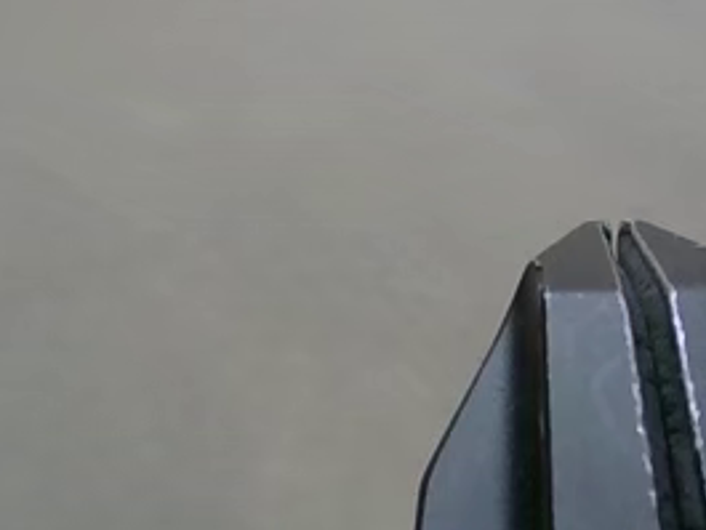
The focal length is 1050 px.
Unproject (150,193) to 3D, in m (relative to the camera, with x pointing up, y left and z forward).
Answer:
(0.015, 0.040, 0.223)

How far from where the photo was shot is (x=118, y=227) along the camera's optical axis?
21.5cm

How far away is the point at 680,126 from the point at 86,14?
0.540 ft

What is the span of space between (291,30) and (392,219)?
0.06m

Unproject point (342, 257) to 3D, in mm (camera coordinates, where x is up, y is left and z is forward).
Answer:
(2, 2, 229)

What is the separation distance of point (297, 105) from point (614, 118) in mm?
95

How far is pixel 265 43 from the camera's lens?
26.2cm

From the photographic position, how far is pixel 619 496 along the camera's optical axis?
0.205ft

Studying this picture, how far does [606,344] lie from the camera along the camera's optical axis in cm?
7.1

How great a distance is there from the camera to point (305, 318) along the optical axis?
0.22 m

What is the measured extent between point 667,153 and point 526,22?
0.06 metres

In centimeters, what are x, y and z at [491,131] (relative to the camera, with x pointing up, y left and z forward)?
(3.5, -3.6, 26.9)

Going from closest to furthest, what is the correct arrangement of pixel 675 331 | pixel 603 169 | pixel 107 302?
pixel 675 331 < pixel 107 302 < pixel 603 169

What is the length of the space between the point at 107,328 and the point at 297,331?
3.5cm

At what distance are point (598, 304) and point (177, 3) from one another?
20.6 centimetres

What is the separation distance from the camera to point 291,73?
258 mm

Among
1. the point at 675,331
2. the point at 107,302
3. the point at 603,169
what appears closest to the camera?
the point at 675,331

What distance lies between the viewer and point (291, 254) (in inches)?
8.88

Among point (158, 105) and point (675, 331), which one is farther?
point (158, 105)

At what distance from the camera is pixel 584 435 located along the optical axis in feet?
0.21

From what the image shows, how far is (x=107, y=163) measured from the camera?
224 millimetres

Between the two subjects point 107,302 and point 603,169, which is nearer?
point 107,302
